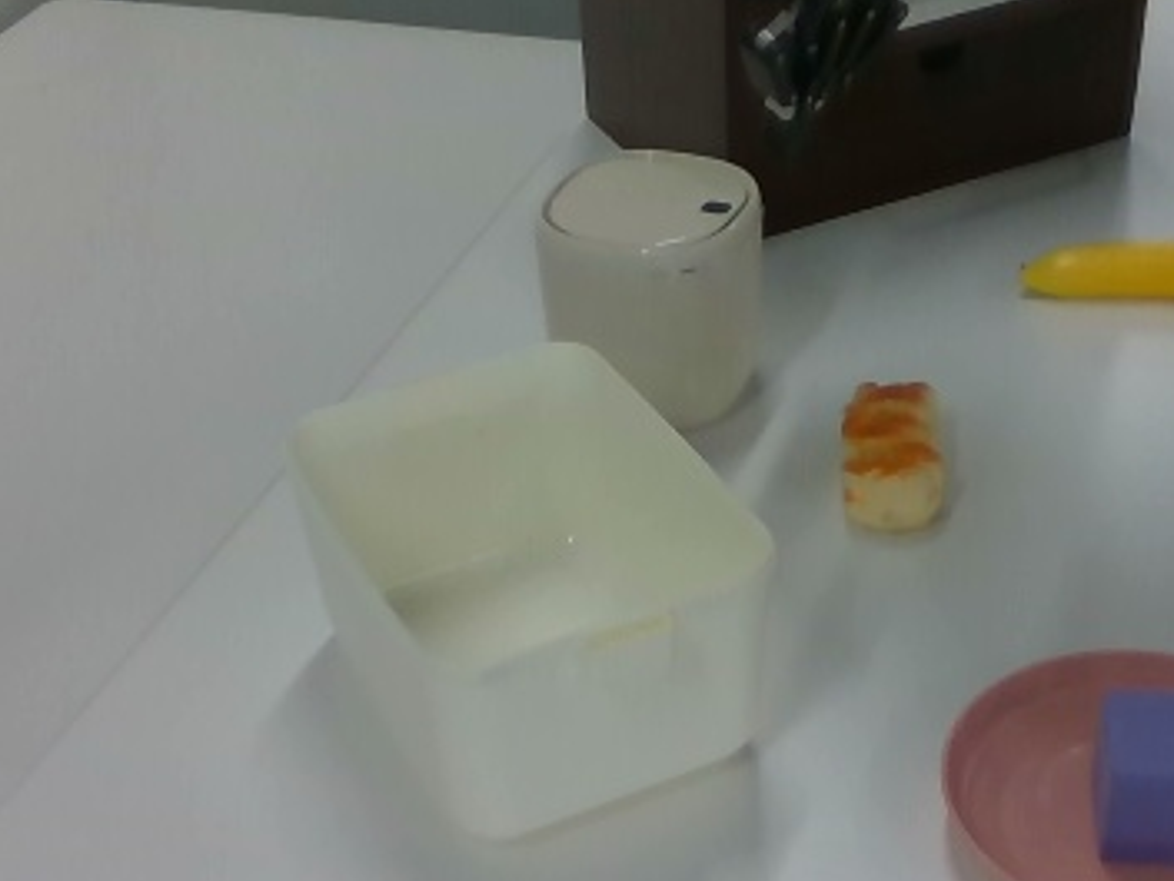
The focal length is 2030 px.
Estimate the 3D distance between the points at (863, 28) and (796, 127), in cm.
7.5
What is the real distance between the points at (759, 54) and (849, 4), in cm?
6.2
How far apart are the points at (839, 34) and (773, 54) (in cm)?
4.6
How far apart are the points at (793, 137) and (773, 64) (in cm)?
8.9
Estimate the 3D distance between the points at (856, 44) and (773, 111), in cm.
6.4
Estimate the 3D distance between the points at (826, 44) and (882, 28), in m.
0.062
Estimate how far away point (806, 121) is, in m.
1.218
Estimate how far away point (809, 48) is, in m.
1.157
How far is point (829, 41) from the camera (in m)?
1.154
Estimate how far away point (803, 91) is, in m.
1.186
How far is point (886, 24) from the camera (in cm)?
119.8
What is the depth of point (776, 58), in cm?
113.4
